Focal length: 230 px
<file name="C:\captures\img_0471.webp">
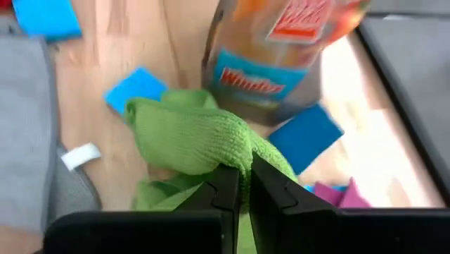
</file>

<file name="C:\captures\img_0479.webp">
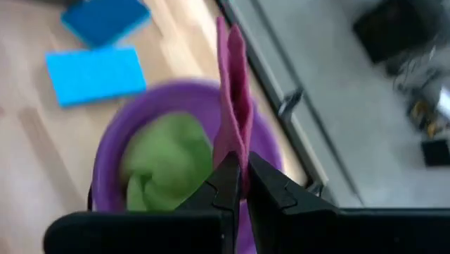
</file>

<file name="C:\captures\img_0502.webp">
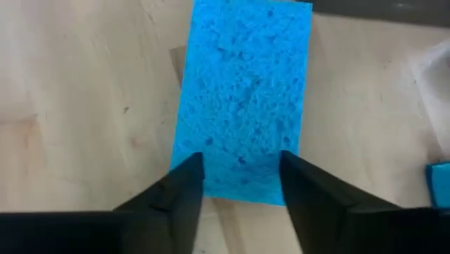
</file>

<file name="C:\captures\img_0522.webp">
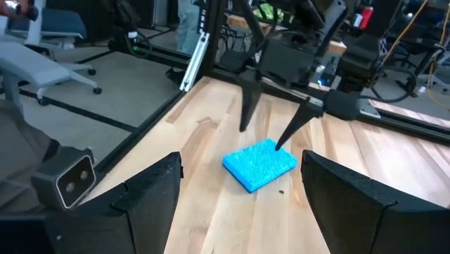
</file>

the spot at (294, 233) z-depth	271 millimeters
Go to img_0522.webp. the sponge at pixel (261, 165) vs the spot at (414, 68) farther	the spot at (414, 68)
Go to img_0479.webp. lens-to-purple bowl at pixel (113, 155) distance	180 millimeters
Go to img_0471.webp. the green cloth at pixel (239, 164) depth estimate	89 millimeters
